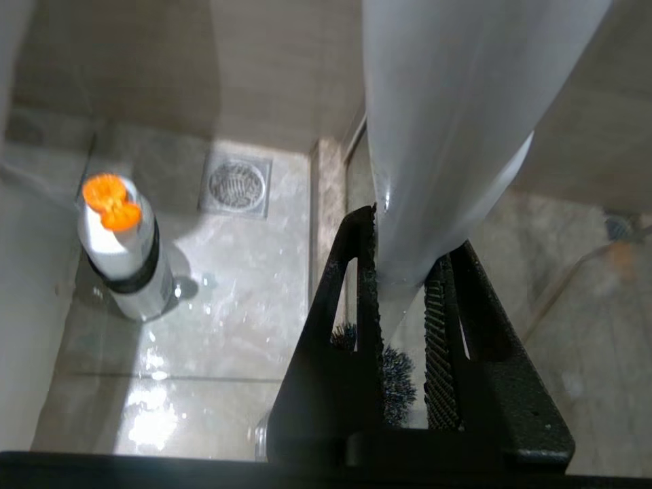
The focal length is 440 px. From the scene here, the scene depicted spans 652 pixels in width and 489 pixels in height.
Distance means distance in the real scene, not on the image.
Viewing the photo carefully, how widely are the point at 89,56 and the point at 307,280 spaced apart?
0.40 meters

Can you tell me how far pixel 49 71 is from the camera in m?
0.57

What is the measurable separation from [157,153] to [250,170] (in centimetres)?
13.8

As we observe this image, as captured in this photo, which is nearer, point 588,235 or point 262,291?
point 262,291

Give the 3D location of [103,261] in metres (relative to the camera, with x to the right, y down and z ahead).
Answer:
(-0.195, 0.015, 0.395)

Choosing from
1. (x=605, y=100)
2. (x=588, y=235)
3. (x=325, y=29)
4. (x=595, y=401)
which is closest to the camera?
(x=325, y=29)

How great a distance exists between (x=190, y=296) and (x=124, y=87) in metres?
0.29

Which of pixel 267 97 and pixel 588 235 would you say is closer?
pixel 267 97

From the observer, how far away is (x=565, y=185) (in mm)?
759

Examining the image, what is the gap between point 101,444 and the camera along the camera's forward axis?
0.52 metres

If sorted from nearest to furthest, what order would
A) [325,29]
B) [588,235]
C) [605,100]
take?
[325,29]
[605,100]
[588,235]

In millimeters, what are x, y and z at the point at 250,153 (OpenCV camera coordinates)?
(-118, -144, 700)

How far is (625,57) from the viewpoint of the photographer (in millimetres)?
493

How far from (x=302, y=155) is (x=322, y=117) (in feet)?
0.33

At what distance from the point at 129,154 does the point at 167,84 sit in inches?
5.49

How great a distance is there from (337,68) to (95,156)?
375 millimetres

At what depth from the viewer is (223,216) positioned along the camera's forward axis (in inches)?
26.10

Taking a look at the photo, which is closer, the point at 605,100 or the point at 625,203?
the point at 605,100

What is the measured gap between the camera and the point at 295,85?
1.851 feet

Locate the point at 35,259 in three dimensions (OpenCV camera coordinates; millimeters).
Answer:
(-353, 18, 551)

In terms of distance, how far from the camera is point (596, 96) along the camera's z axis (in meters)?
0.55

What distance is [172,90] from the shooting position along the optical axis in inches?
23.16

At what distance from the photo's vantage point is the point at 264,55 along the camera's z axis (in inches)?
20.42
